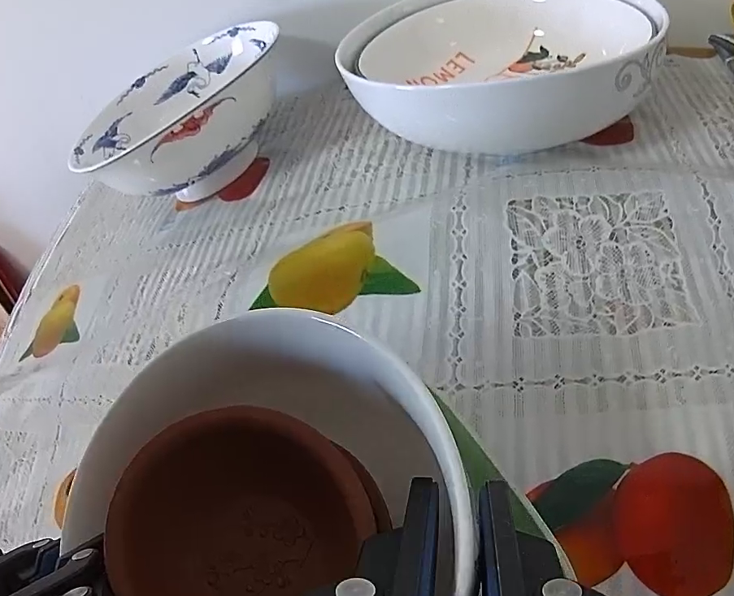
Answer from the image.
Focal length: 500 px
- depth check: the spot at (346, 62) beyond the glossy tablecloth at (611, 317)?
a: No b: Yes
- b: Yes
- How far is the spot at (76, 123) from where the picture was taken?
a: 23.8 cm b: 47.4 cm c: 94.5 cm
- b: 47.4 cm
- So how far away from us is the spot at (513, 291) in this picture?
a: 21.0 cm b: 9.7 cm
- a: 21.0 cm
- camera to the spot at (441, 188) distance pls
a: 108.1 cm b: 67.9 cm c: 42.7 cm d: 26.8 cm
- d: 26.8 cm
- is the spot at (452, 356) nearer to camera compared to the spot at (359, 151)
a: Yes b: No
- a: Yes
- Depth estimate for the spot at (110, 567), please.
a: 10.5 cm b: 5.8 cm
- a: 10.5 cm
